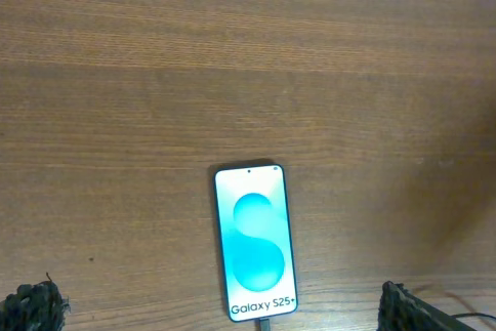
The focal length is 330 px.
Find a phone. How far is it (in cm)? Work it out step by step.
Pixel: (250, 188)
Endpoints: (247, 167), (264, 317)
Size in the image = sqrt((264 - 247)^2 + (317 - 167)^2) = 151 px
True size ≈ 15.7 cm
Depth = focal length * true size / size in the image = 330 * 15.7 / 151 = 34.3 cm
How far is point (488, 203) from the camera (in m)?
0.412
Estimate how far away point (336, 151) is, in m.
0.377
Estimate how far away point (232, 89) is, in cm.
35.8
